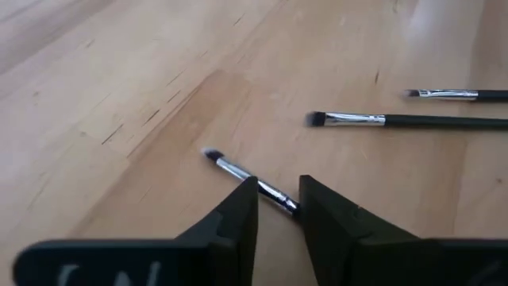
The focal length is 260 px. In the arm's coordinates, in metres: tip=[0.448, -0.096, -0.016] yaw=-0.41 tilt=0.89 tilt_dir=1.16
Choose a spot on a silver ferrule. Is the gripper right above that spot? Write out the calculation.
Silver ferrule: pixel (238, 171)
Where the gripper would land: (279, 190)
Offset right in the image ≈ -0.016 m
Offset up in the image ≈ 0.002 m
Image right, in the arm's axes = (cos(yaw), sin(yaw)) = (cos(-0.41), sin(-0.41)) = (0.917, -0.399)
Image up, in the arm's axes = (-sin(yaw), cos(yaw)) = (0.399, 0.917)
Move = offset right · image right + offset up · image up = -0.016 · (0.917, -0.399) + 0.002 · (0.399, 0.917) = (-0.014, 0.008) m
Target = tip + move = (0.448, -0.096) + (-0.014, 0.008) = (0.434, -0.088) m
Distance to move = √((-0.014)² + 0.008²) = 0.016 m
Lined up (within 0.02 m)? 0.016 < 0.02, so yes
